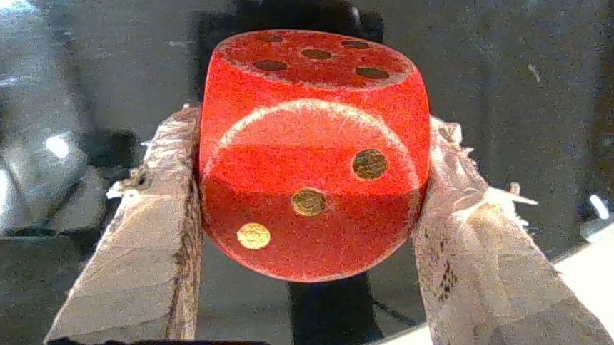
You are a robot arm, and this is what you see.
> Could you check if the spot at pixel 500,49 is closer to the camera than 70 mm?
no
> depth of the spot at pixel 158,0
The spot at pixel 158,0 sits 139 mm from the camera.
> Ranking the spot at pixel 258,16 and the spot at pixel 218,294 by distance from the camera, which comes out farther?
Of the spot at pixel 258,16 and the spot at pixel 218,294, the more remote from the camera is the spot at pixel 218,294.
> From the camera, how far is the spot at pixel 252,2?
The distance from the camera to the spot at pixel 252,2 is 142 mm.
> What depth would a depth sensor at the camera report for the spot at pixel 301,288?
Seen from the camera, the spot at pixel 301,288 lies at a depth of 192 mm.
